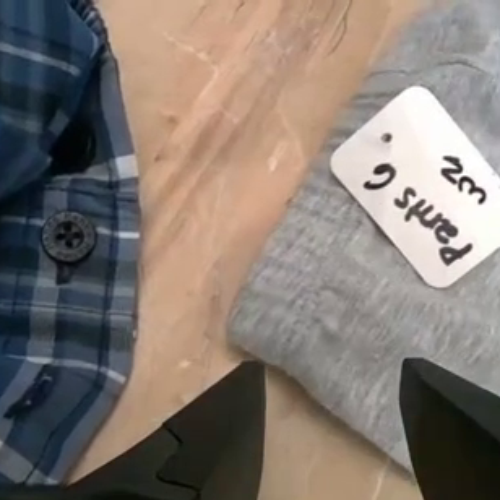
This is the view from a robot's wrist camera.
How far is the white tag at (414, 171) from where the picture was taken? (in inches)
6.2
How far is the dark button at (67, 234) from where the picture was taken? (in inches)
5.3
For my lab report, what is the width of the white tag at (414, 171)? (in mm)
54
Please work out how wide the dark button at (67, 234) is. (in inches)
0.5
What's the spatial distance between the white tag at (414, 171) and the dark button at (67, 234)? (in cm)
10.0
